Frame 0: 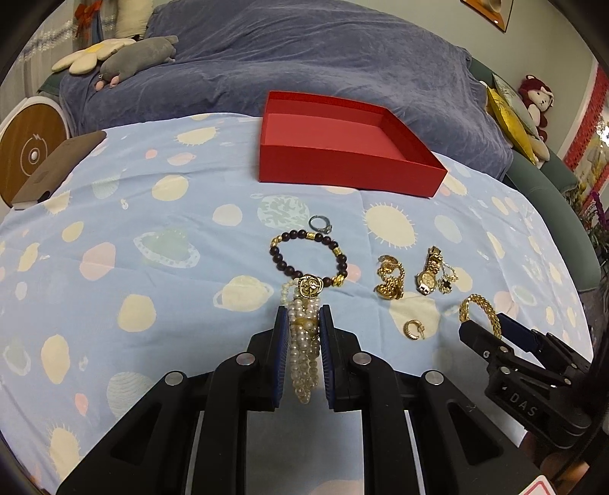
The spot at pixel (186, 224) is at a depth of 202 mm.
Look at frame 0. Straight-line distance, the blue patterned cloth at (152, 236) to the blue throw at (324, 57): 1126 mm.
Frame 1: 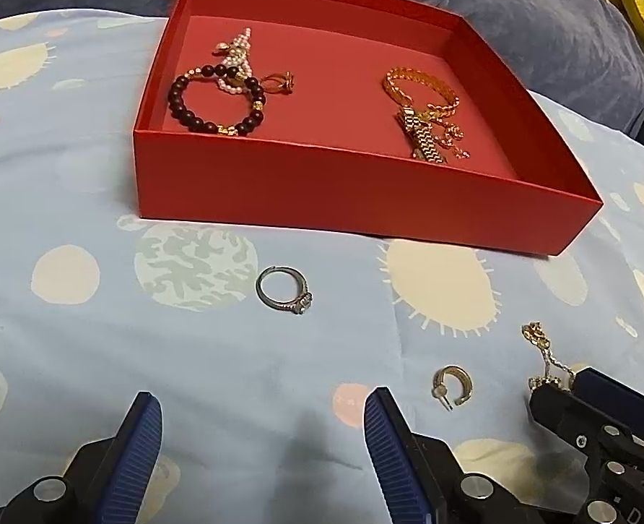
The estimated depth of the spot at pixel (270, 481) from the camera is 136 mm.
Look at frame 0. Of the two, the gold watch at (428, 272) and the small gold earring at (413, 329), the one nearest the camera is the small gold earring.
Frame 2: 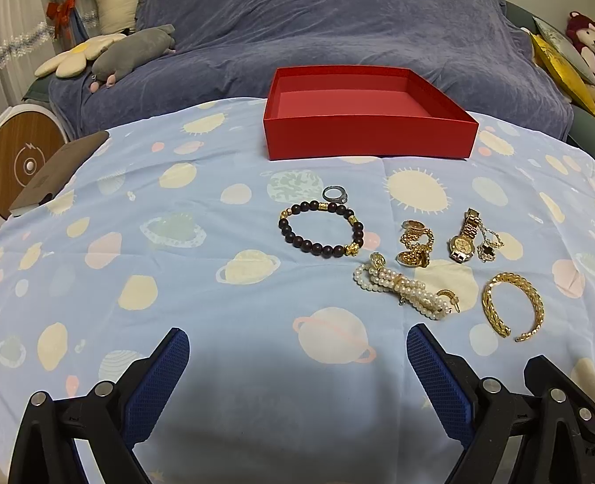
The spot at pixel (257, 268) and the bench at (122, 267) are 121 mm apart.
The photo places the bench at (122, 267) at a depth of 199 mm.
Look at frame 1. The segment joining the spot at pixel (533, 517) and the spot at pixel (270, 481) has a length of 91 mm.
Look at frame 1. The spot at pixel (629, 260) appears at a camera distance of 291 mm.
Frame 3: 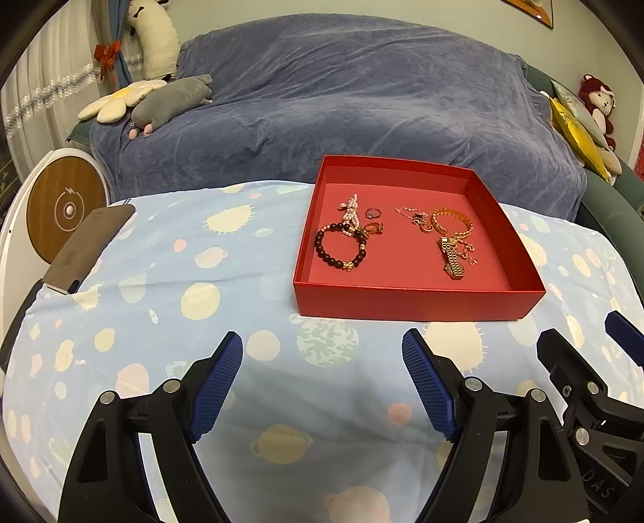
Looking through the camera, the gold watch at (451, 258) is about 253 mm away.
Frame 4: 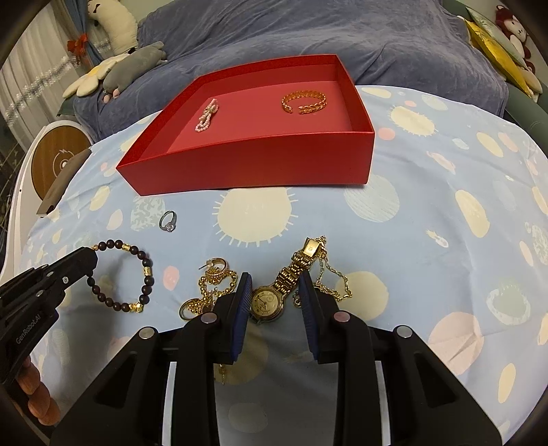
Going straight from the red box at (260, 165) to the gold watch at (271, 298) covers 95 mm.
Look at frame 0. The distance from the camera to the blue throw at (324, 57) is 811 mm.
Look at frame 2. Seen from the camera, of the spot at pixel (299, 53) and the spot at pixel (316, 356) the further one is the spot at pixel (299, 53).
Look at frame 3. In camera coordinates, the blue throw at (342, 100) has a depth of 757 mm.
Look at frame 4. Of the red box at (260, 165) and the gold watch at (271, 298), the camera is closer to the gold watch.
